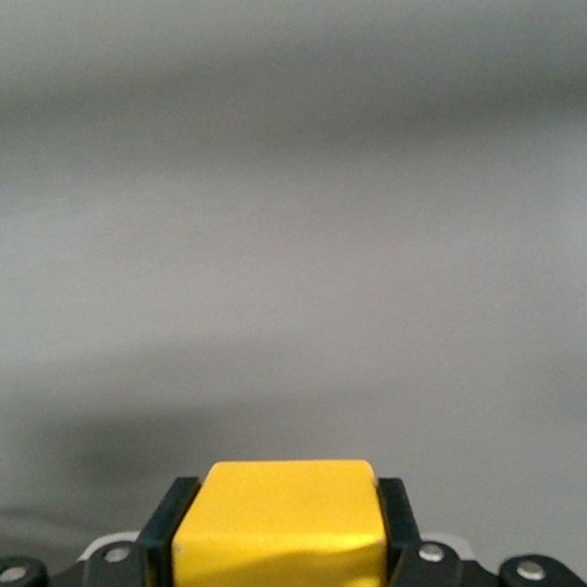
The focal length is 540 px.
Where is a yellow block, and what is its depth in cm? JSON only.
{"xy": [278, 544], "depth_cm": 11.3}
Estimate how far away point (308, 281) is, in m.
0.482
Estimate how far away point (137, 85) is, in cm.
46.7
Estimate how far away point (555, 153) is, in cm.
43.9
